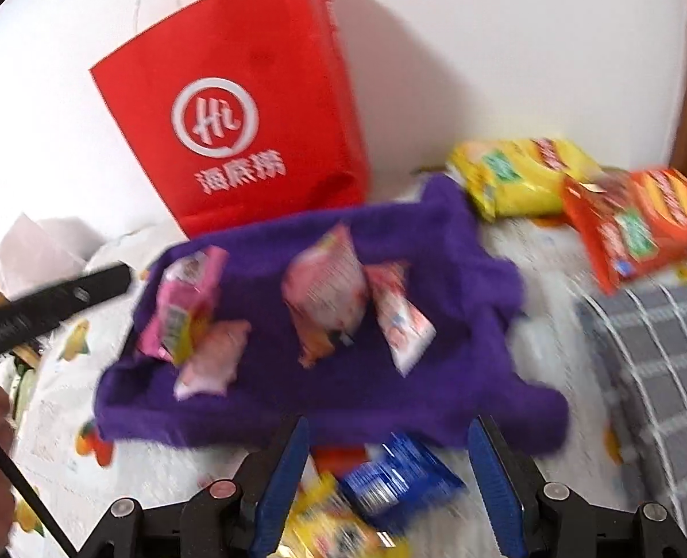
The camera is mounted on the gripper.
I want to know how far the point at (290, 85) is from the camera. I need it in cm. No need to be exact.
27cm
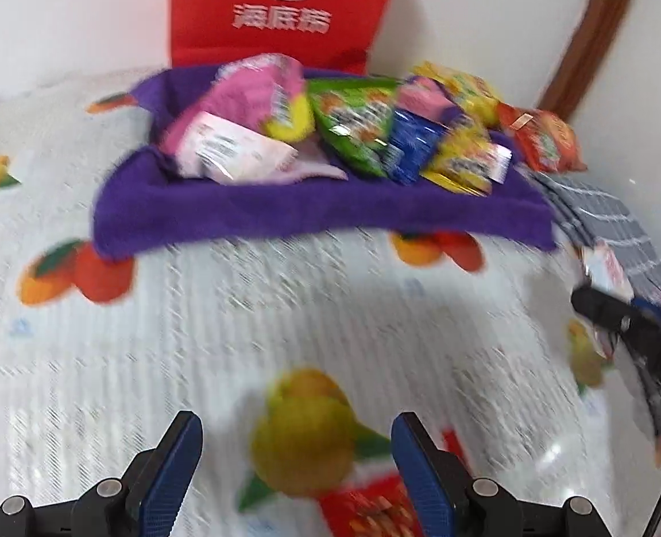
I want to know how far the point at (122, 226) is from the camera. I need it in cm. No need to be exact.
17cm
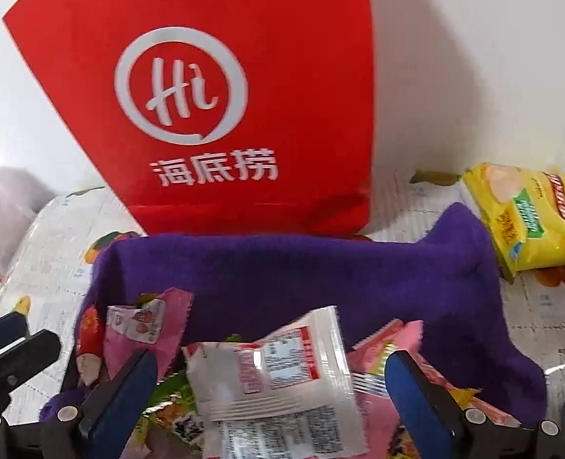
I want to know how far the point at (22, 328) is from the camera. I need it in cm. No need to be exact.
13cm
